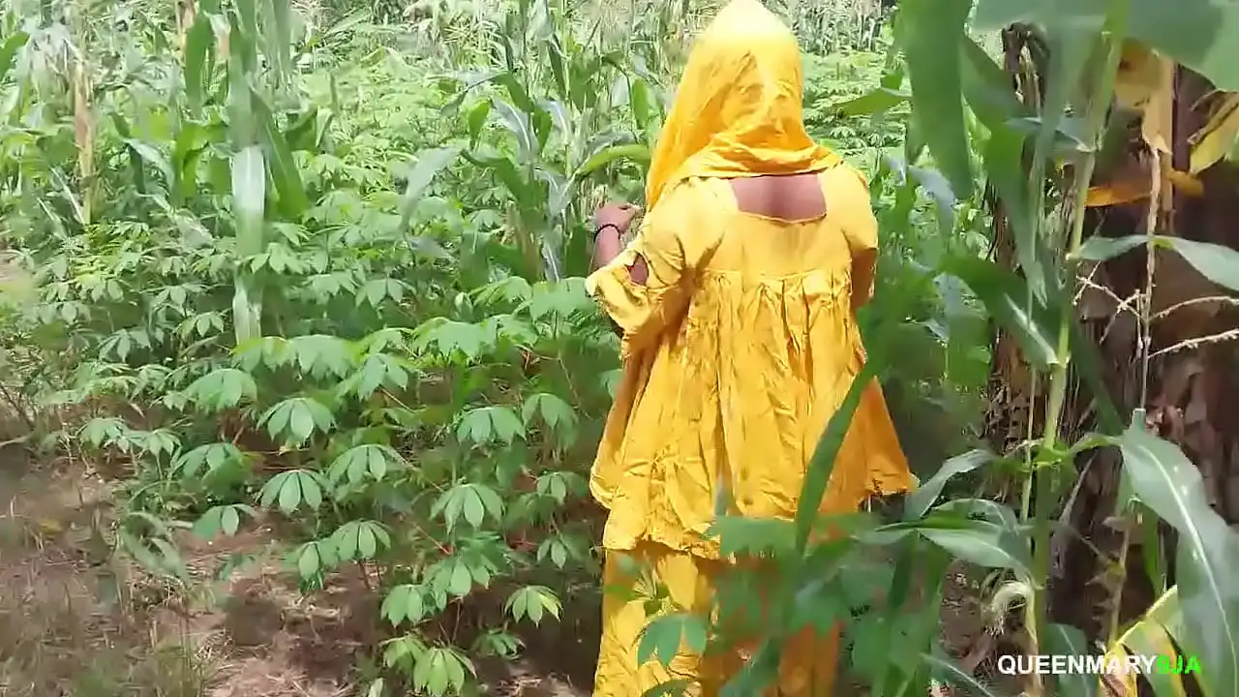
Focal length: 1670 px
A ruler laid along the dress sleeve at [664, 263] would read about thirty-two centimetres.
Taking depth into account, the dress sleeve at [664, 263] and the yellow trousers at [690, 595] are sixty-three centimetres apart.
